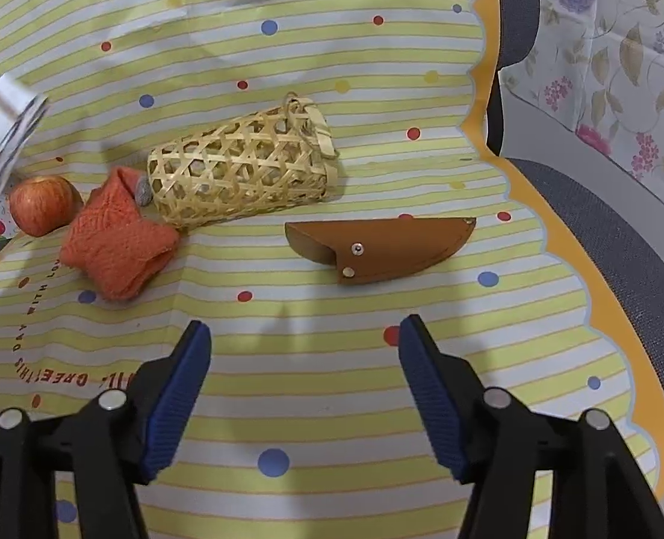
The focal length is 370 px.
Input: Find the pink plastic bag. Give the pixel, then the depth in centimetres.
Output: I'd need a view that shows the pink plastic bag, and this one doesn't.
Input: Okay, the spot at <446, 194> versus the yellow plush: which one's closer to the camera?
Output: I'd need a view that shows the yellow plush, and this one doesn't.
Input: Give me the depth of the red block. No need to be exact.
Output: The camera can't see the red block from here.
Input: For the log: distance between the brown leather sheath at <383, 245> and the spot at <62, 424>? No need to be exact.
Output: The real-world distance between the brown leather sheath at <383, 245> and the spot at <62, 424> is approximately 21 cm.
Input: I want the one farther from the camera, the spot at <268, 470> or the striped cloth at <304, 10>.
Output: Measured from the camera, the farther of the spot at <268, 470> and the striped cloth at <304, 10> is the striped cloth at <304, 10>.
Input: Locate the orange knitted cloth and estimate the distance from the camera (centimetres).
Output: <117, 247>, 22 cm
